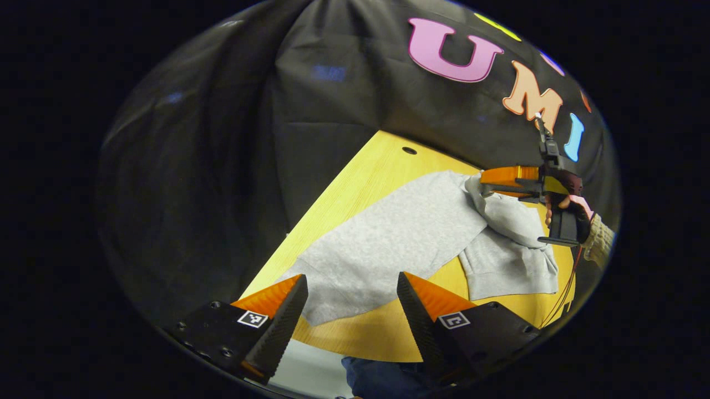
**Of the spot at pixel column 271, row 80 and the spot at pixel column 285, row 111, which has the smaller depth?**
The spot at pixel column 271, row 80

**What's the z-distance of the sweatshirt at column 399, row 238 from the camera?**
0.281 metres

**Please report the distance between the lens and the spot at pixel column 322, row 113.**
0.570 metres

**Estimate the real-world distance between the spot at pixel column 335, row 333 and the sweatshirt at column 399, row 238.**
0.192 metres

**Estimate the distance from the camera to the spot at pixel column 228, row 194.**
0.493 metres

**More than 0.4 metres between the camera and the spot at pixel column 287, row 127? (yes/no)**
Yes

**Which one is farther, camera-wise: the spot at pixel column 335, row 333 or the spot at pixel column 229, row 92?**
The spot at pixel column 229, row 92

